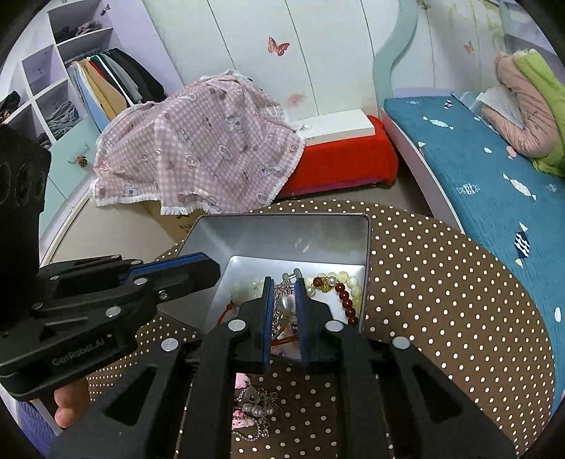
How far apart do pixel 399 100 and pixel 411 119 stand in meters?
0.267

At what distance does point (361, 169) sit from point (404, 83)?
64.1 centimetres

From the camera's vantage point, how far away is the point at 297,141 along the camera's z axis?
3.374ft

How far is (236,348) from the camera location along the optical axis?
7.0cm

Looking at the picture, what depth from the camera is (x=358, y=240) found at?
0.494 feet

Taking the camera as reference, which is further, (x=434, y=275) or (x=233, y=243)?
(x=233, y=243)

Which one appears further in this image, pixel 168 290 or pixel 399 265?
pixel 399 265

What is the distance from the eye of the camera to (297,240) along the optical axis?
0.173m

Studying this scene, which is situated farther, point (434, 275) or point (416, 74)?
point (416, 74)

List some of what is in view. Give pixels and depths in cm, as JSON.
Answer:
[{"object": "open silver tin", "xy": [282, 236], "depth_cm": 17.4}]

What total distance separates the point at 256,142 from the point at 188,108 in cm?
40.6

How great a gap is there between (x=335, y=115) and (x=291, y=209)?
1130mm

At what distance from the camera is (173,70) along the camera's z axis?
0.922m

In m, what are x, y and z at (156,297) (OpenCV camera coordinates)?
(-0.060, 0.032, 0.089)

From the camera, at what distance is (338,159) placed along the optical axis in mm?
1047

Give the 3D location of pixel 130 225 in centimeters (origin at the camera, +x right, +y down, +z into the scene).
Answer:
(-69.7, -2.4, 83.4)

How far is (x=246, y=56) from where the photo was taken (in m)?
0.933

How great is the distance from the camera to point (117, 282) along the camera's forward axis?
10.3 centimetres
